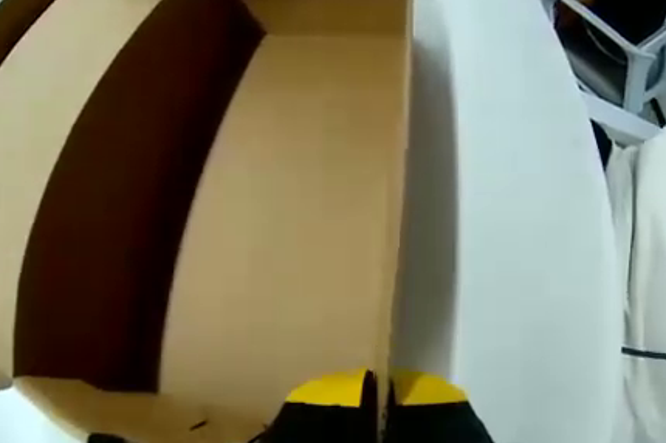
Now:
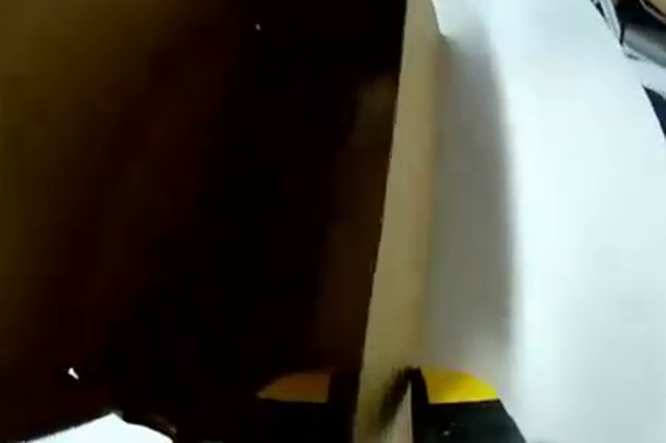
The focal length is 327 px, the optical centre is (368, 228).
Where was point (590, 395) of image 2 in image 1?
[520, 398]
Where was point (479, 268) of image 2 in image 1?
[420, 275]
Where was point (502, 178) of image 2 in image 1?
[448, 190]
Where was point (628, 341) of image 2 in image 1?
[555, 351]
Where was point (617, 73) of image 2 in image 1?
[569, 103]
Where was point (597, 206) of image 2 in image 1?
[535, 226]
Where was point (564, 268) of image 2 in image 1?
[500, 281]
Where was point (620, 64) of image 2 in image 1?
[573, 94]
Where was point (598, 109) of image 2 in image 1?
[546, 134]
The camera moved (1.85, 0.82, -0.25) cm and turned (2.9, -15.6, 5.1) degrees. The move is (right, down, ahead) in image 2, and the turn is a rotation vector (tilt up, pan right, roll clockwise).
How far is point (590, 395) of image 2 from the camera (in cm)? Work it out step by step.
Match in image 1: (520, 398)
Lens distortion: too large to triangulate
Estimated depth ≈ 11.4 cm
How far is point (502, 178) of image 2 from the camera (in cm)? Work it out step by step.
Match in image 1: (448, 190)
Lens distortion: too large to triangulate
Estimated depth ≈ 17.2 cm
